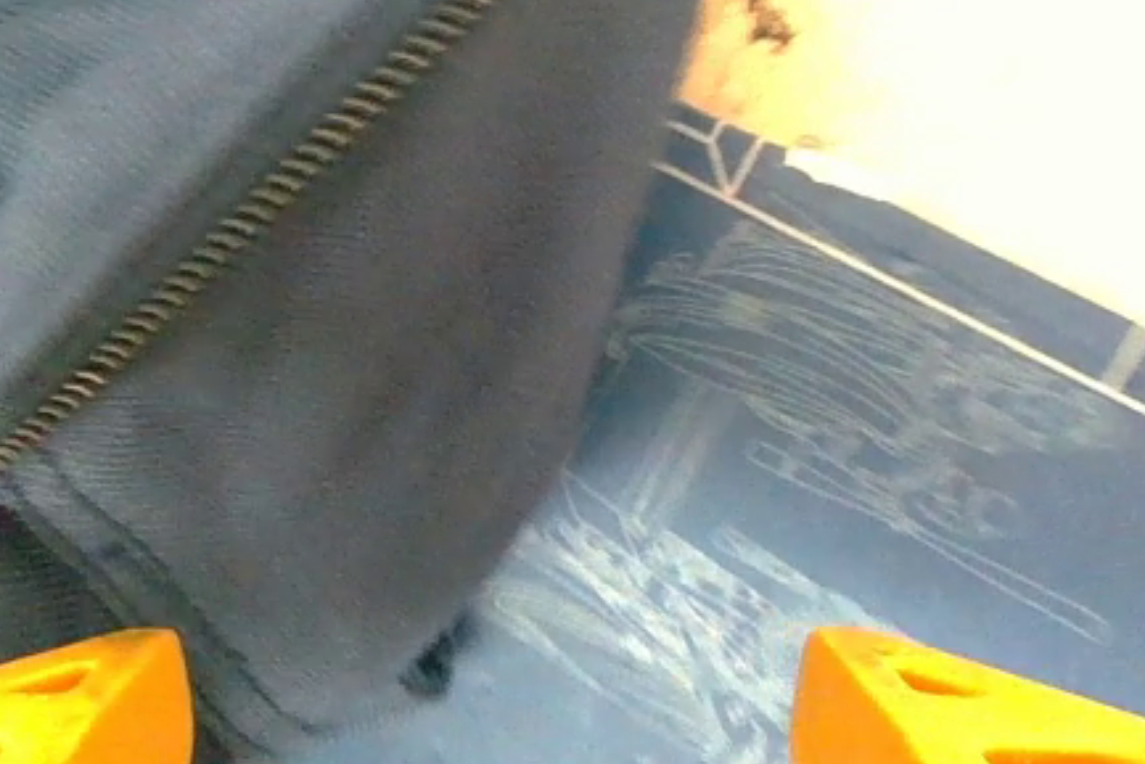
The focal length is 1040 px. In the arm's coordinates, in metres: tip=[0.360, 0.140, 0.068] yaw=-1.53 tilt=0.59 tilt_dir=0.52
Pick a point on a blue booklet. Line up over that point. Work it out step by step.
Blue booklet: at (839, 469)
Where the gripper would land: (595, 576)
Gap right in the image: about 0.031 m
Gap up in the image: about 0.015 m
Image right, in the arm's axes = (cos(yaw), sin(yaw)) = (cos(-1.53), sin(-1.53)) = (0.041, -0.999)
Image up, in the arm's axes = (-sin(yaw), cos(yaw)) = (0.999, 0.041)
Move = gap right * image right + gap up * image up = 0.031 * (0.041, -0.999) + 0.015 * (0.999, 0.041) = (0.016, -0.030) m
Target = tip + move = (0.360, 0.140) + (0.016, -0.030) = (0.376, 0.110) m
Distance to move = sqrt(0.016^2 + (-0.030)^2) = 0.034 m
Lined up to begin with (within 0.02 m)? 0.034 >= 0.02, so no
